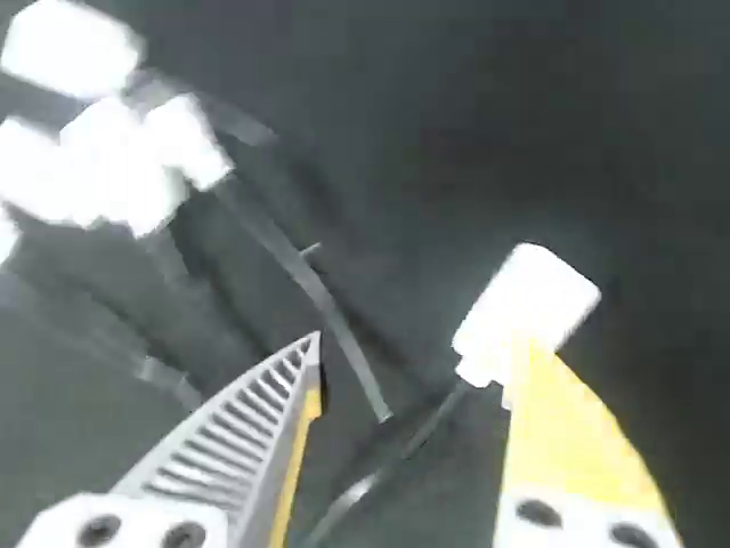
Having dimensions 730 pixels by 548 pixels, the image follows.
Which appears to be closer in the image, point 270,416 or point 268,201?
point 270,416

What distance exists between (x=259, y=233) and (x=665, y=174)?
170 mm

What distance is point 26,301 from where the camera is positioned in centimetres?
25.6

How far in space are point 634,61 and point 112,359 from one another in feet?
0.860

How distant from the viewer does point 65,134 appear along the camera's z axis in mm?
257

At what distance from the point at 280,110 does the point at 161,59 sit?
0.066 metres

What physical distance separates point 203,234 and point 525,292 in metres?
0.145

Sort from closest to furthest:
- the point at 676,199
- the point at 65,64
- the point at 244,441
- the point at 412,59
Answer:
the point at 244,441 < the point at 676,199 < the point at 412,59 < the point at 65,64

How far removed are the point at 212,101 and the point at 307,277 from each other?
0.314 ft

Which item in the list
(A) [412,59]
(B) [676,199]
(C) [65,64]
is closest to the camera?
(B) [676,199]

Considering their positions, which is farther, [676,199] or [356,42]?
[356,42]

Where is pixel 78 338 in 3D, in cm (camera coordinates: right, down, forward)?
(-13.1, 3.4, 24.9)

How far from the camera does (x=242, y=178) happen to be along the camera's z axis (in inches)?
9.43

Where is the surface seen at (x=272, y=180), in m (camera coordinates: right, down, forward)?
(-0.037, -0.039, 0.237)

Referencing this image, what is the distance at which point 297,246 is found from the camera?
9.15 inches

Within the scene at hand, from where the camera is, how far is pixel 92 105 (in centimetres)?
25.6

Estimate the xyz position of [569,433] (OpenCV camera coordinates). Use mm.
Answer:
(38, 29, 91)

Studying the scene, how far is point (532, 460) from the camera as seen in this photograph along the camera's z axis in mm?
85

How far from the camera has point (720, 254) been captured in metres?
0.200

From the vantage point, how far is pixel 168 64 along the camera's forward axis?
25.0cm

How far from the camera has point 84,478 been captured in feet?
0.796

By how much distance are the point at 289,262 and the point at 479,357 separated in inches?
3.62

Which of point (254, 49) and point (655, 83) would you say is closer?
point (655, 83)
